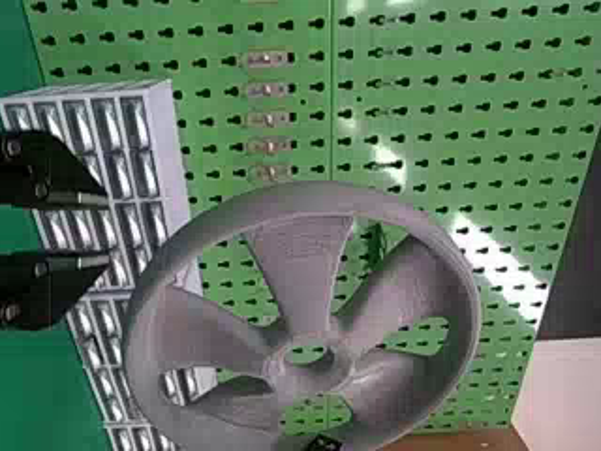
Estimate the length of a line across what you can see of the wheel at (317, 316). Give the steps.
True span ~ 27.5 cm
Edges: (128, 316), (479, 316)
Apparent span = 479 - 128 = 351 px
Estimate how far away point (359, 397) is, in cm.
38.4
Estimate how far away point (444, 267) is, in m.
0.314
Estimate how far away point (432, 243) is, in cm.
28.1
